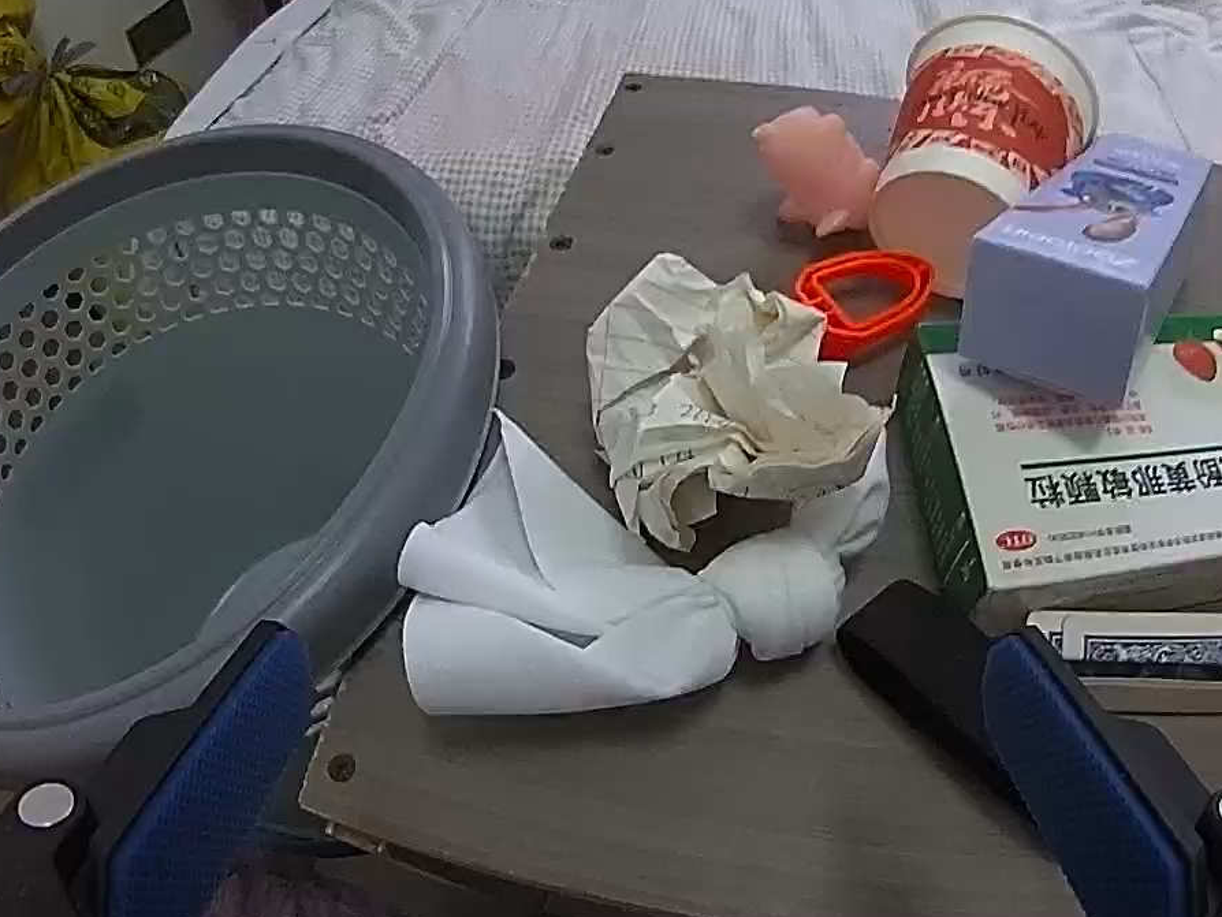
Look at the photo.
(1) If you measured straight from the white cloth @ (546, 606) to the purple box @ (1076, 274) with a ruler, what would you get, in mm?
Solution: It comes to 137 mm.
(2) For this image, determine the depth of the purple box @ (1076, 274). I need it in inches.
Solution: Looks like 6.5 in.
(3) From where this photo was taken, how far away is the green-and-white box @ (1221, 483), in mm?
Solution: 175 mm or so.
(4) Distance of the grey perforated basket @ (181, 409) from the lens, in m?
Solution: The depth is 0.381 m.
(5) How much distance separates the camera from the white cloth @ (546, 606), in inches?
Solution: The white cloth @ (546, 606) sits about 6.9 in away.
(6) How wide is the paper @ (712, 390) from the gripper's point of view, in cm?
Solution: Best guess: 5.9 cm.
